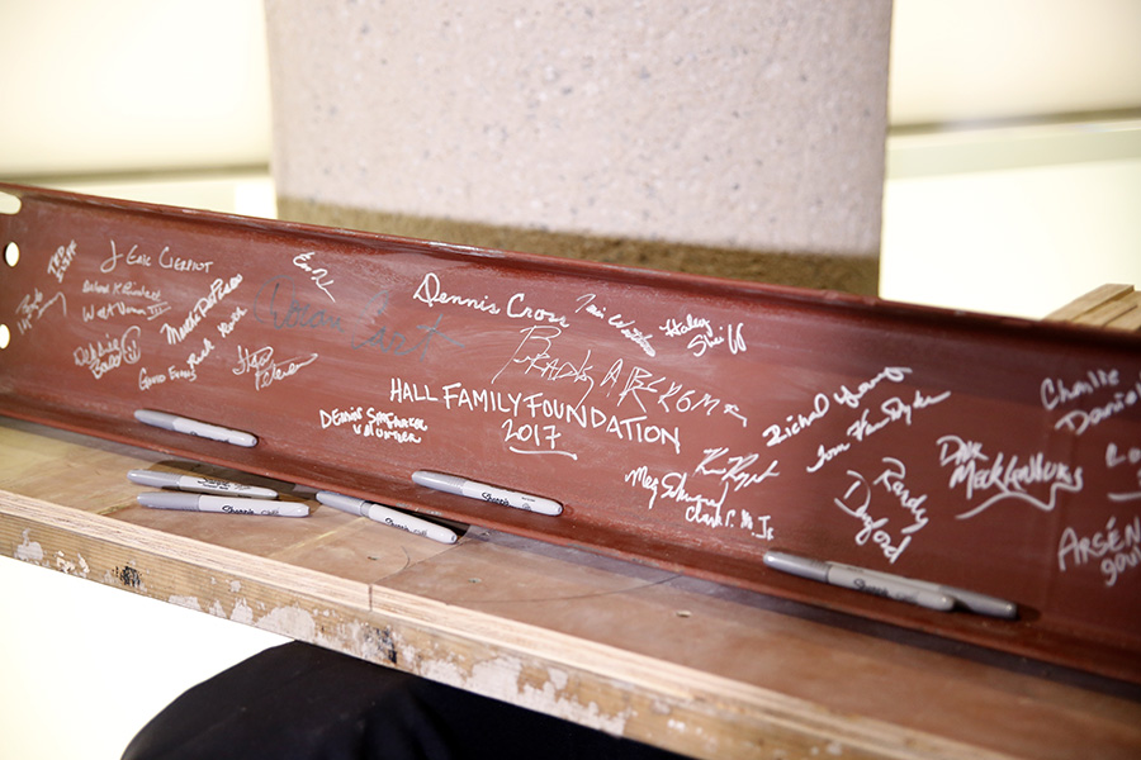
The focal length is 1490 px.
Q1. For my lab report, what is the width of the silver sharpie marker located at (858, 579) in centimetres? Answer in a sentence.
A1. To grasp the silver sharpie marker located at (858, 579), the gripper must open about 1.5 cm.

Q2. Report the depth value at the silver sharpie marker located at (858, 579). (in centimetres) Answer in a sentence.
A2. The camera is separated from the silver sharpie marker located at (858, 579) by 103.1 cm.

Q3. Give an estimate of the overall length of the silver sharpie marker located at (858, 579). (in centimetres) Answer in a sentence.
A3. The span of the silver sharpie marker located at (858, 579) along its longest direction is 13.4 cm.

